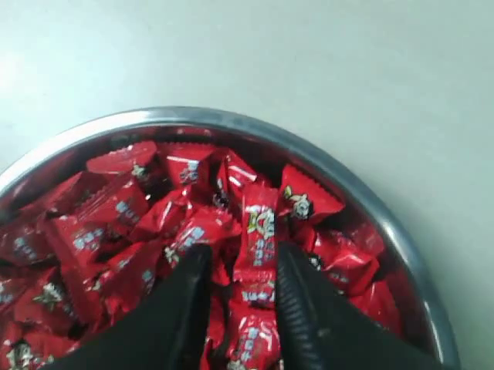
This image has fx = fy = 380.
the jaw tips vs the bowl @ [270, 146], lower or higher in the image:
lower
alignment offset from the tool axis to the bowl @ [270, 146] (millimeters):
right 12 / up 24
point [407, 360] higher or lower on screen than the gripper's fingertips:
lower
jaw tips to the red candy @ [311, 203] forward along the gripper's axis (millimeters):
49
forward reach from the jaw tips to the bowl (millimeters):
54
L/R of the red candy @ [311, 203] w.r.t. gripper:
right
